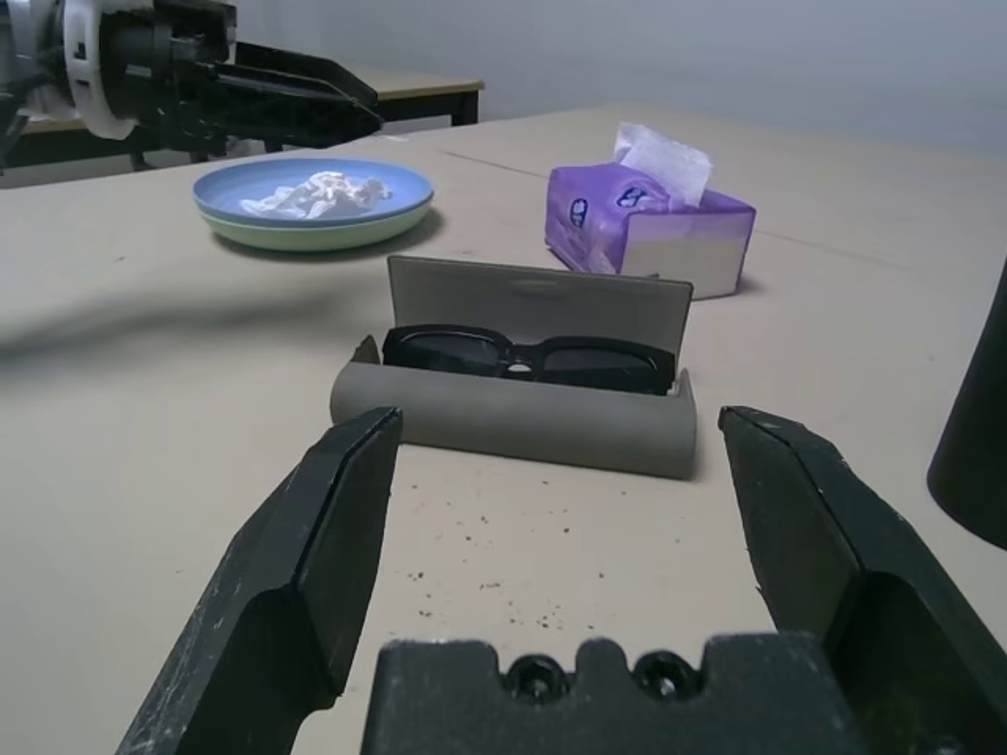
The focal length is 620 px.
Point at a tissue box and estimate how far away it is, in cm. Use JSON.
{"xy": [603, 227], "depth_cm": 38.8}
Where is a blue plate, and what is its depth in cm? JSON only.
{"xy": [406, 184], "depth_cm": 56.1}
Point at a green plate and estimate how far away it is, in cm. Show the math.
Position in the image: (343, 236)
Endpoints: (219, 235), (415, 224)
Apparent size = √((415 − 219)² + (235 − 224)²) = 196 px
Actual size ≈ 15.0 cm
Distance = focal length × actual size ÷ apparent size = 620 × 15.0 ÷ 196 = 47.4 cm
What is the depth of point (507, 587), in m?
0.201
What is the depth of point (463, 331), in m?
0.303
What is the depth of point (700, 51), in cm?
151.9
